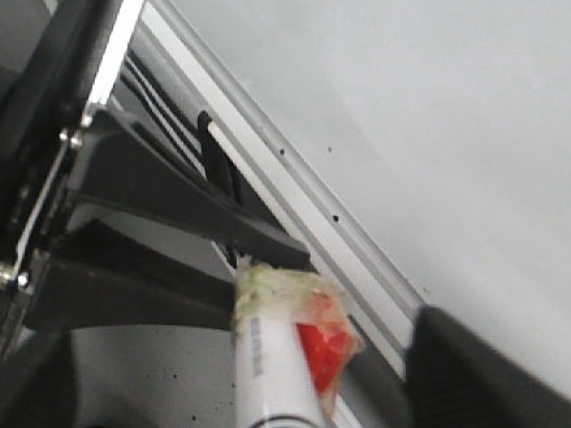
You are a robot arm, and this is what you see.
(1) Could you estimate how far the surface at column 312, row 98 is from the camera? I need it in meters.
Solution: Around 0.286 m.
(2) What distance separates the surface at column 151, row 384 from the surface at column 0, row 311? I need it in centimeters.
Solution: Around 105.0 cm.
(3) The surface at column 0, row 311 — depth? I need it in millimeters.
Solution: Around 170 mm.
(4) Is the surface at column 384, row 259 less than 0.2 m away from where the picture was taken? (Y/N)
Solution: N.
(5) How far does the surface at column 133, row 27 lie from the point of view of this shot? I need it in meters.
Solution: Around 0.171 m.
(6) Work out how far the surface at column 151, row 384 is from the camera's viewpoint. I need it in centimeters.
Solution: Around 116.7 cm.
